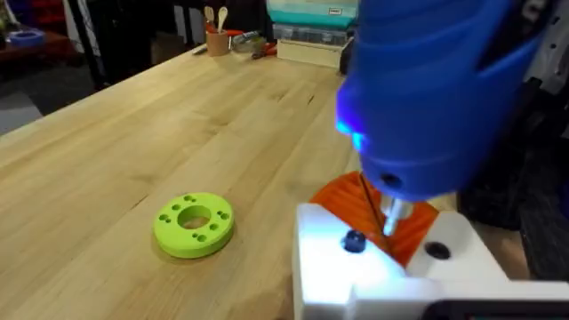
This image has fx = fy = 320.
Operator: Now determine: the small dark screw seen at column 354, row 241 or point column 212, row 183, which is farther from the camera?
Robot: point column 212, row 183
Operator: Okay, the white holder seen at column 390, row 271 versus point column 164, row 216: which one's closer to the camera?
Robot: the white holder seen at column 390, row 271
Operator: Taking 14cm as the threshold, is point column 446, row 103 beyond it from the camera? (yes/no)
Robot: no
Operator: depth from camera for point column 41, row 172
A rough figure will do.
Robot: 44cm
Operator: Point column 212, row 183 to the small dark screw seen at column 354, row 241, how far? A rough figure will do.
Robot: 36cm
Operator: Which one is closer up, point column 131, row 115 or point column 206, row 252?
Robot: point column 206, row 252
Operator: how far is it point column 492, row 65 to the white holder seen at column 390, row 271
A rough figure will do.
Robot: 5cm
